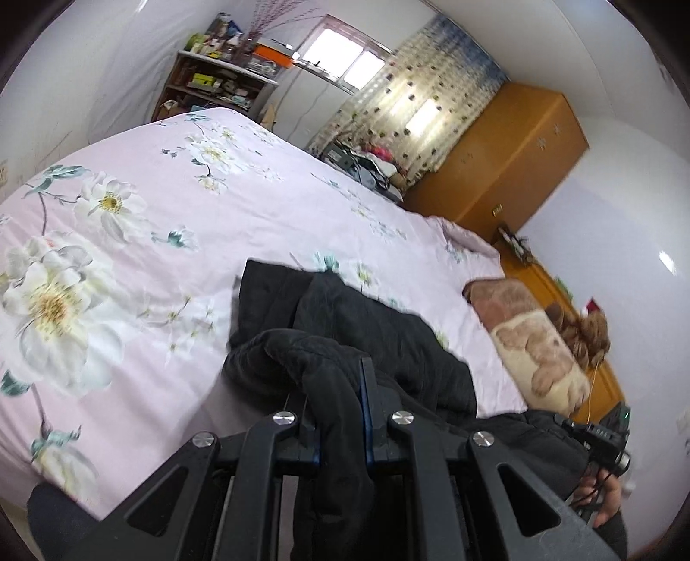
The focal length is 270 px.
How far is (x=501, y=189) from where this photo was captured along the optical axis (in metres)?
1.381

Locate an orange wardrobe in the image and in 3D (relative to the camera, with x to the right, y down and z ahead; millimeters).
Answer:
(509,160), at (1059, -852, 1250)

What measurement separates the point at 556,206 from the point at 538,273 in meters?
0.576

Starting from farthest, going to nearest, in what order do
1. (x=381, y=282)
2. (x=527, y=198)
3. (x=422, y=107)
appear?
(x=422, y=107), (x=527, y=198), (x=381, y=282)

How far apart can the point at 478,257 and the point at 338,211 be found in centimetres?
96.2

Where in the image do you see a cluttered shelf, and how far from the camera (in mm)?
(216, 84), 1139 mm

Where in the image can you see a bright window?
(345, 58)

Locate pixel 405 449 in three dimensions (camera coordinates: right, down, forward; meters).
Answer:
(0.020, 0.046, 0.069)

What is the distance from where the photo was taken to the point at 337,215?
80.9cm

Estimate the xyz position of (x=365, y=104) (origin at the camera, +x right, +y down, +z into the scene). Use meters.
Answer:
(0.183, -1.394, 1.552)

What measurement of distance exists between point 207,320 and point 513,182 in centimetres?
183.5

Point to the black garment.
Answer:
(371, 328)

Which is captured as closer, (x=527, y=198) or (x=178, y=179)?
(x=178, y=179)

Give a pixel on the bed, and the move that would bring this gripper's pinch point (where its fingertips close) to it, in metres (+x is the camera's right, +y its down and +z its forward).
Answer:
(259, 207), offset (-0.183, -0.236, 0.429)

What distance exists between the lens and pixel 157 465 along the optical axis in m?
0.161

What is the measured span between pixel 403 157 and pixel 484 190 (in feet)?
2.515

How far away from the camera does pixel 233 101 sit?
4.067 feet

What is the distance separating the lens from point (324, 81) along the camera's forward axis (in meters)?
1.490

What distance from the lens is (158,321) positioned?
26.0 centimetres

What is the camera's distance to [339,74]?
58.31 inches

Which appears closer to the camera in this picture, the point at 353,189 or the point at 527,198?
the point at 353,189

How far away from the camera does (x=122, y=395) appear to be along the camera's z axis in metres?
0.176
